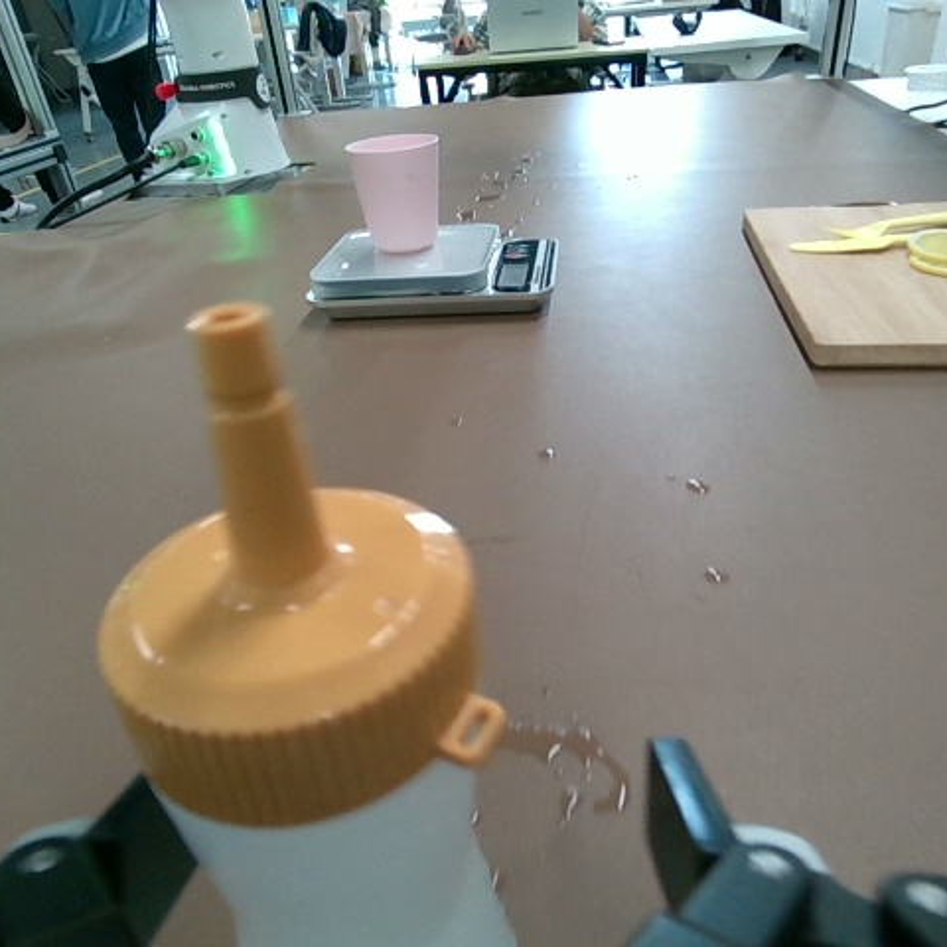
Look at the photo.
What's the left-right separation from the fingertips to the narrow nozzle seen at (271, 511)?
Left 0.7 in.
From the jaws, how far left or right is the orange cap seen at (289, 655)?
Left 0.5 in.
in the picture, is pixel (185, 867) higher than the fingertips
No.
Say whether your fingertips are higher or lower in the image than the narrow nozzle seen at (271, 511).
Lower.
